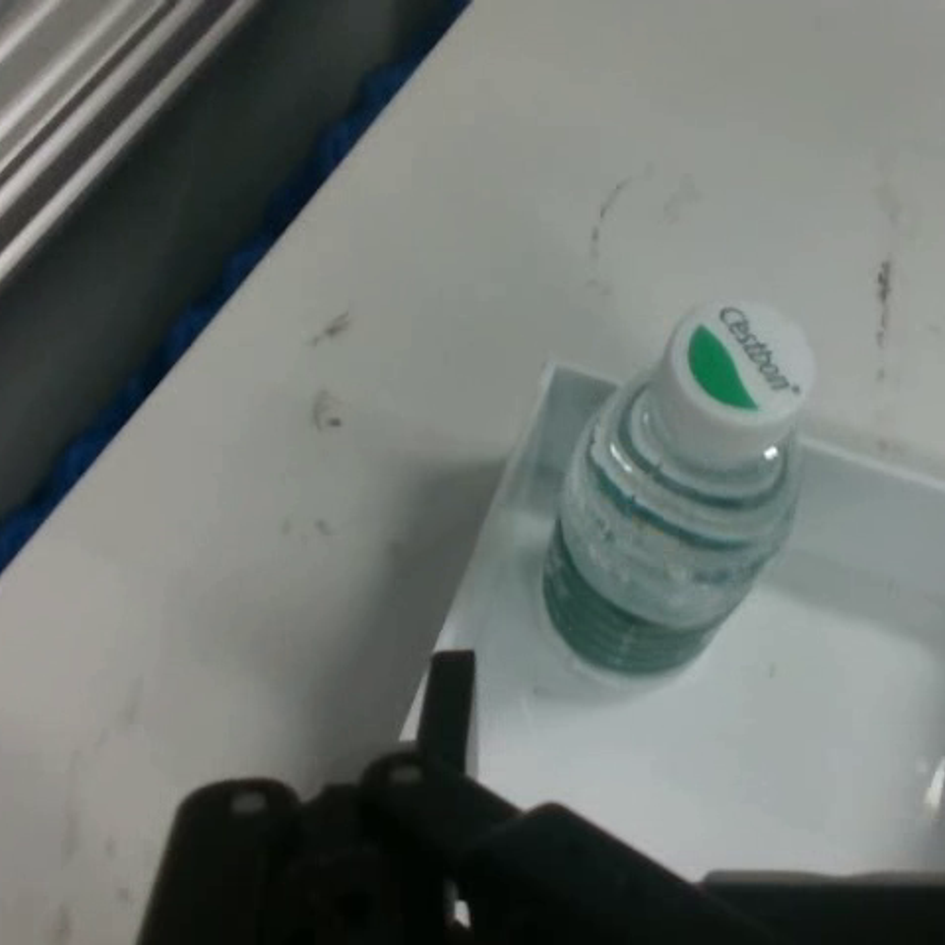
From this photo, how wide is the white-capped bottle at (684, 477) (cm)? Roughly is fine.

6 centimetres

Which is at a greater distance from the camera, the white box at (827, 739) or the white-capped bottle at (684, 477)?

the white box

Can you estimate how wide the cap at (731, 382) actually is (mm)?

32 millimetres

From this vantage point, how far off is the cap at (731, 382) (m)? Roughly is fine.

0.26 metres

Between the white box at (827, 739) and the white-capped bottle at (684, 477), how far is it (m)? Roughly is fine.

0.16 metres

